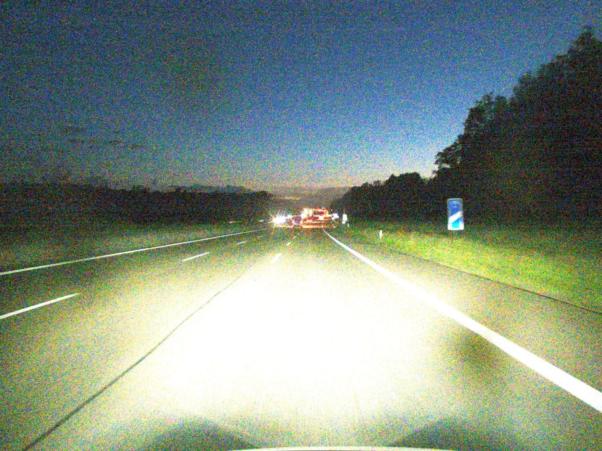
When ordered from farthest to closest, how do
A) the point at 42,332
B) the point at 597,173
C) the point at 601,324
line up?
the point at 597,173
the point at 601,324
the point at 42,332

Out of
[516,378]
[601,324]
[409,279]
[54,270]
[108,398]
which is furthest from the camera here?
[54,270]

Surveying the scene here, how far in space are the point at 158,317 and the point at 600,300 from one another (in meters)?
8.42

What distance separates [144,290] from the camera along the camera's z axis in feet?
44.5

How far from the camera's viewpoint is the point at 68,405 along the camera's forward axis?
5.12 m

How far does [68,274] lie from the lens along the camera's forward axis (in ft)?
56.5

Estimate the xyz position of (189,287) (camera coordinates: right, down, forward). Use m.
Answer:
(-2.61, 1.39, 14.28)

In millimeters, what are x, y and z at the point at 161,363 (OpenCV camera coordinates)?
(-1484, 1403, 6551)

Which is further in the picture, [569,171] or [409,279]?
[569,171]

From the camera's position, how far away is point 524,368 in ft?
21.5

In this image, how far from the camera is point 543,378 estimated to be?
604 cm

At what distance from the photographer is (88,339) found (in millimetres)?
7859

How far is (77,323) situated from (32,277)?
26.9 ft

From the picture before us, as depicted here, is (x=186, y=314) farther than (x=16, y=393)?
Yes

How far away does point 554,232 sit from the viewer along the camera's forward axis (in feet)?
75.3

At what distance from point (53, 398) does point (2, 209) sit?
70.8 m

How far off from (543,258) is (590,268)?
12.4 ft

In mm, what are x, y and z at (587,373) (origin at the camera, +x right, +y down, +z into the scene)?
(3017, 1482, 6316)

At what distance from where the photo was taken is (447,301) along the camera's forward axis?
39.7ft

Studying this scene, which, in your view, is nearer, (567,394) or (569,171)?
(567,394)

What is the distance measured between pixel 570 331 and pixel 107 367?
21.3 feet

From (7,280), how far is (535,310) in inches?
489

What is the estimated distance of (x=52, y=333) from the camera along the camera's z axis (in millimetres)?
8322
